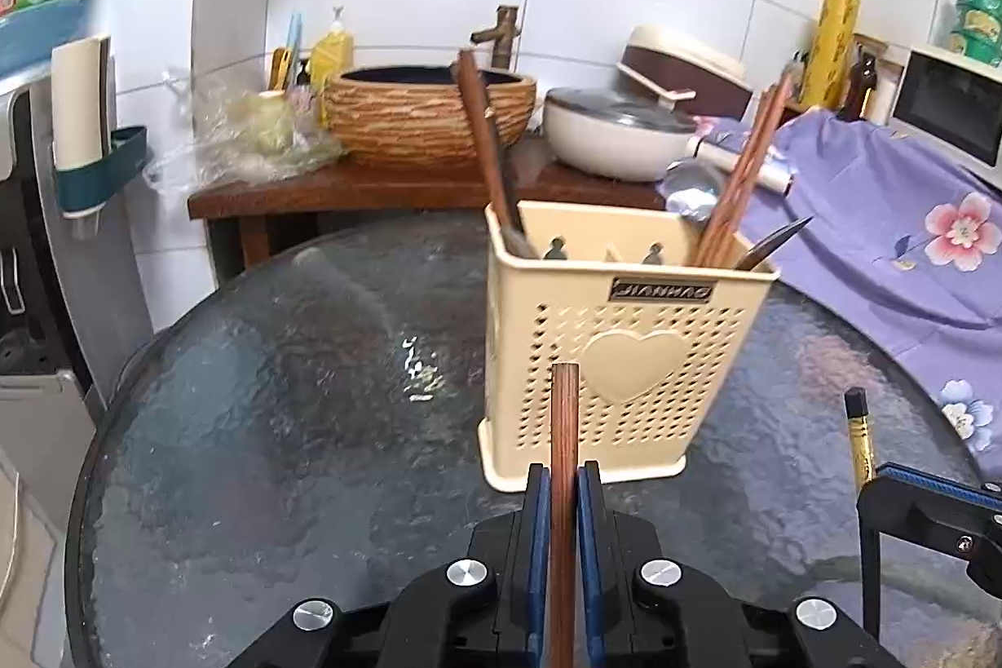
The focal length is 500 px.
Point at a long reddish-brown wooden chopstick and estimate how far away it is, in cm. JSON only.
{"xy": [565, 382], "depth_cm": 13.5}
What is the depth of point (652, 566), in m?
0.079
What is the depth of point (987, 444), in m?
0.547
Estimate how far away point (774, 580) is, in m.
0.263
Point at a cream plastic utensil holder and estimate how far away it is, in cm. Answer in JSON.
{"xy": [655, 338], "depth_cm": 24.2}
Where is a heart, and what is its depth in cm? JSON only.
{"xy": [619, 363], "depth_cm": 24.8}
